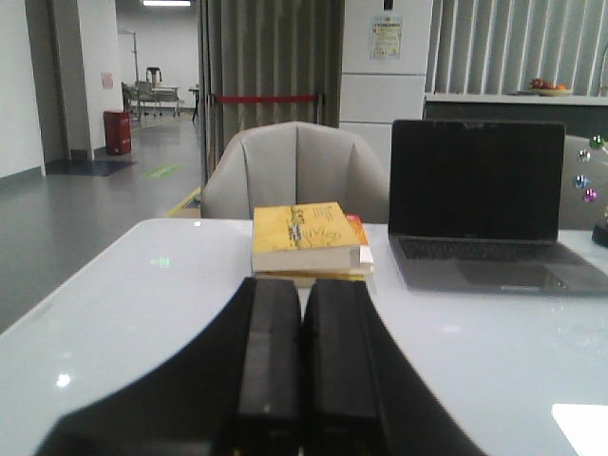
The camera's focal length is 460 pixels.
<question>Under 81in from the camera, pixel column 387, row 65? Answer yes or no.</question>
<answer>No</answer>
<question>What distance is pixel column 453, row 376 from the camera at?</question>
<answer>18.1in</answer>
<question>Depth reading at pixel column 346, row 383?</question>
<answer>3.0in</answer>
